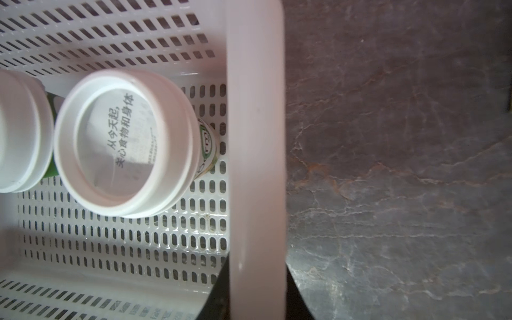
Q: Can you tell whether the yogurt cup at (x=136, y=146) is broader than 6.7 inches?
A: No
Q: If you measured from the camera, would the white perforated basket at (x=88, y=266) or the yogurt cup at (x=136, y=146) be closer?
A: The yogurt cup sits closer.
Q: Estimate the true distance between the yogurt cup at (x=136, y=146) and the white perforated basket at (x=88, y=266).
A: I'd say 0.186 metres.
